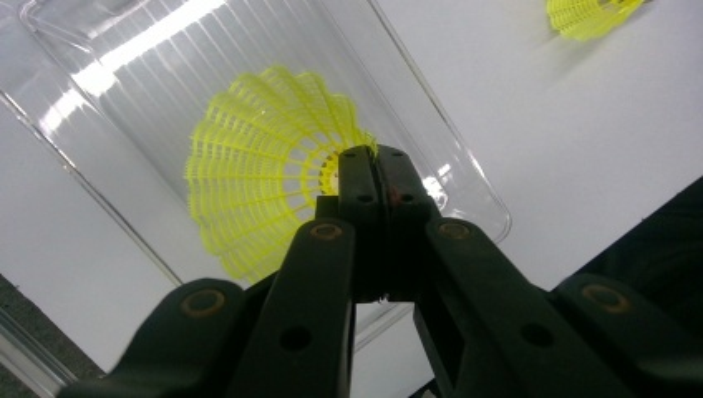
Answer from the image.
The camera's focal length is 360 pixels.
1. How far is the yellow skirt near <257, 166> from where the picture was taken in centimeters? Leave out the unit.
15.3
2. What's the range from the camera to the point at <116, 37> in centimeters? Leave out the unit.
21.5
3. how far away is the point at <450, 92> from the camera in this shot
I need it in centimeters. Leave out the unit.
25.4
4. In terms of distance to the camera, which is greater: the point at <40, 271> or the point at <637, 70>?
point at <637, 70>
5. How far does the yellow skirt near <257, 166> sit from the point at <138, 241> in centimeters? Leave out the unit.
13.8
6. Between the point at <660, 38> and the point at <254, 113>, which is further from where the shot was taken?
point at <660, 38>
